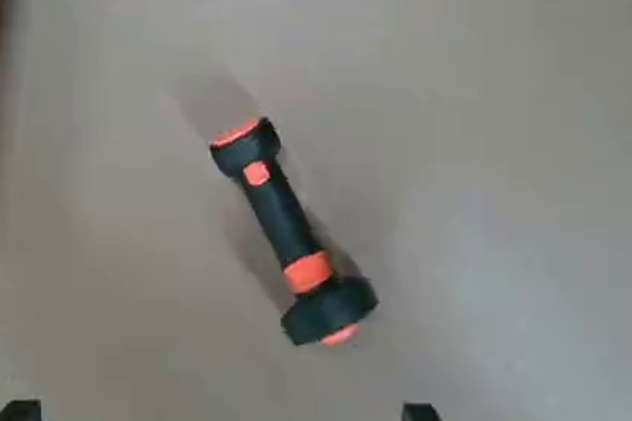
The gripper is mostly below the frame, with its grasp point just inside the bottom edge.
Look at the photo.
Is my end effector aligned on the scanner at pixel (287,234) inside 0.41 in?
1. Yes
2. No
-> 2.
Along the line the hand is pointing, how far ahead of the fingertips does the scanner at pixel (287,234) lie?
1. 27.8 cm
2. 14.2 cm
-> 1.
